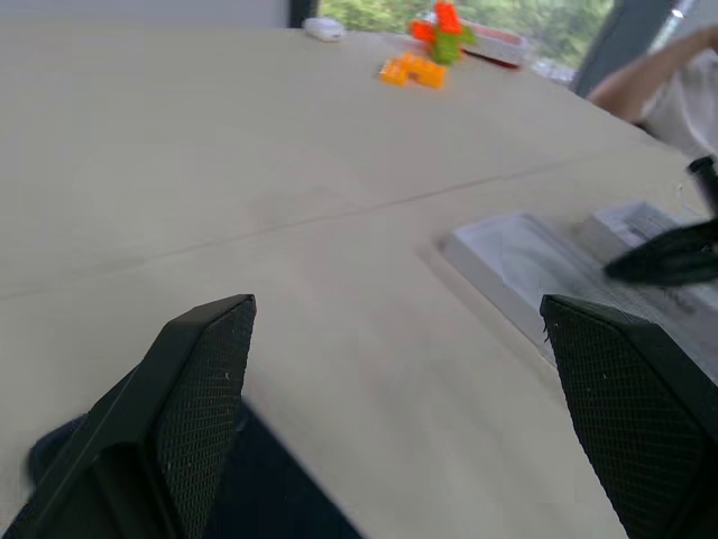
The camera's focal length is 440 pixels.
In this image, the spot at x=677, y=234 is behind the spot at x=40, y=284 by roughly 5.3 cm.
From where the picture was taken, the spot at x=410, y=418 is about 21.1 cm away.
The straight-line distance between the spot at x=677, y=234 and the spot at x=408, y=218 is 17.1 cm.
